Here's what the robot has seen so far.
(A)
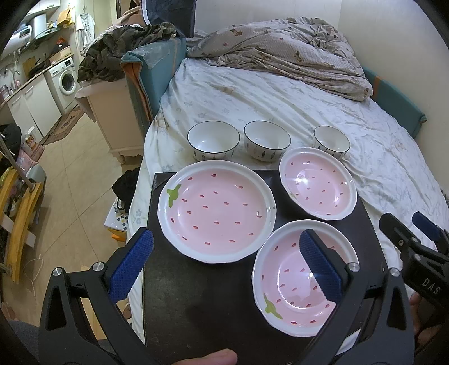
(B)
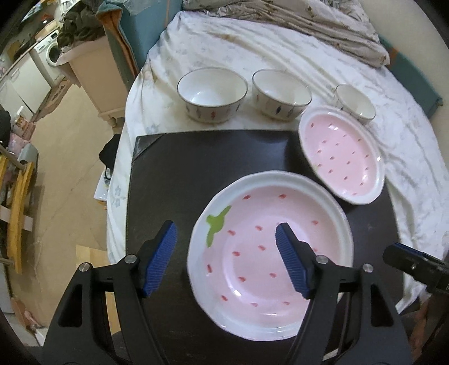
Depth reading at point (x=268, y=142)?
261 millimeters
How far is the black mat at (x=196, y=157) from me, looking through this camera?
242 millimeters
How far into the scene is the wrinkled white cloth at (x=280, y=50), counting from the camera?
403 millimeters
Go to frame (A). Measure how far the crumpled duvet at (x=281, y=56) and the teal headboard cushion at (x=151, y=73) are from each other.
796 millimeters
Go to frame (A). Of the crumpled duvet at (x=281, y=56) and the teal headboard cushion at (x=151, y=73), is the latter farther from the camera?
Nope
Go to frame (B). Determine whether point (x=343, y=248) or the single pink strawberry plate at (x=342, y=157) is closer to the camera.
Point (x=343, y=248)
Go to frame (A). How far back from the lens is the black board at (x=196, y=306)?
199 millimeters
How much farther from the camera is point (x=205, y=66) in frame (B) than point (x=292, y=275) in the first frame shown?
110 millimeters
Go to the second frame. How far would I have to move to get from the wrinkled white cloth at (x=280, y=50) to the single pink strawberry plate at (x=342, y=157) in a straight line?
389 millimeters
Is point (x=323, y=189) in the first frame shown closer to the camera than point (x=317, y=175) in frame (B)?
Nope
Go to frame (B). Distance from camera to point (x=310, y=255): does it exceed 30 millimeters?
Yep
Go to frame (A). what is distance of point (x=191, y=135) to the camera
366 millimeters
